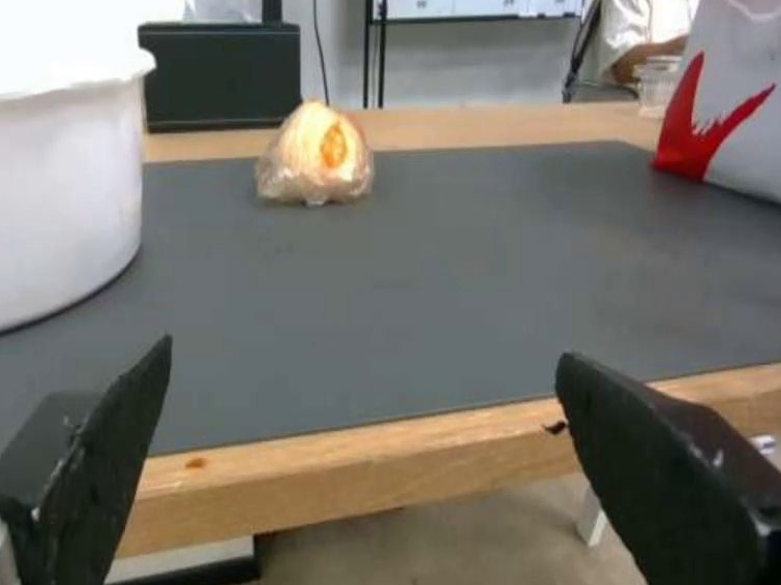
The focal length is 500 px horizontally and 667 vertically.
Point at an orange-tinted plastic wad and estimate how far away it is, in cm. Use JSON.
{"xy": [316, 153], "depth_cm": 41.8}
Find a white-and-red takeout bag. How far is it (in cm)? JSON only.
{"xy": [747, 108], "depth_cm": 42.5}
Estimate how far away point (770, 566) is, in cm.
7.3
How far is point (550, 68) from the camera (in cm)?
314.7
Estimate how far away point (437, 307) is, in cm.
30.7
